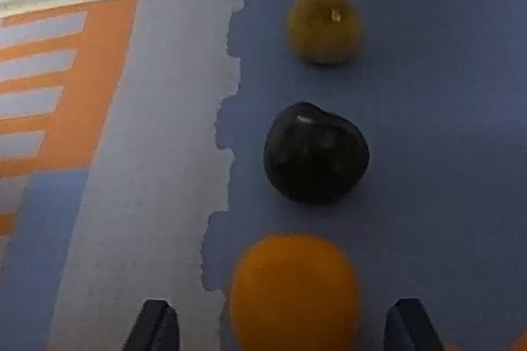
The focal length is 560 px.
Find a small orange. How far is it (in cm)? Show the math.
Position in the image: (296, 290)
Endpoints: (230, 310), (359, 310)
Span in pixels = 359 − 230 = 129 px
Physical span ≈ 2.9 cm
Distance = focal length × physical span / span in pixels = 560 × 2.9 / 129 = 12.6 cm
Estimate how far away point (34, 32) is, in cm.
24.7
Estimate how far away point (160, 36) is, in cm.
23.1
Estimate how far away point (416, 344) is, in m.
0.10
